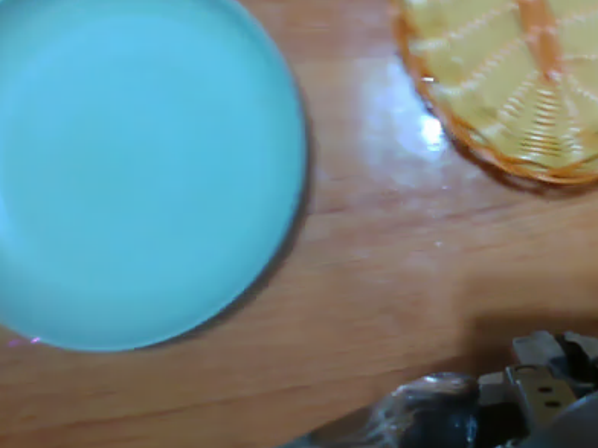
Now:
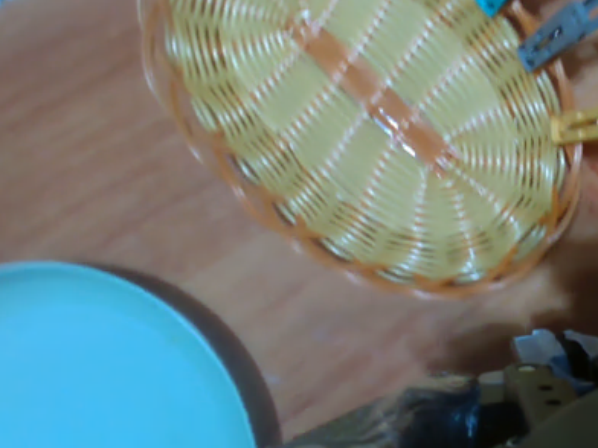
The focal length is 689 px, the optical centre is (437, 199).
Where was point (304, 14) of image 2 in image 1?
out of view
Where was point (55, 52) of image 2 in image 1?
out of view
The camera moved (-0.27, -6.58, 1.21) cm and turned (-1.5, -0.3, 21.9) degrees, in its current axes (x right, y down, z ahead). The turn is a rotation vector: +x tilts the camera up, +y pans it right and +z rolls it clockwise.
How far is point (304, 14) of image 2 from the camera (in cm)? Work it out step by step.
Match in image 1: out of view, so can't triangulate
Depth by eye ≈ 33.1 cm
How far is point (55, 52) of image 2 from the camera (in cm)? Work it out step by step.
Match in image 1: out of view, so can't triangulate
Depth by eye ≈ 34.5 cm
